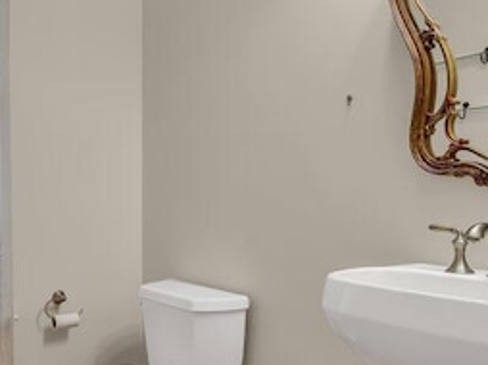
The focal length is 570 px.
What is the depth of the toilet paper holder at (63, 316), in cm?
232.0
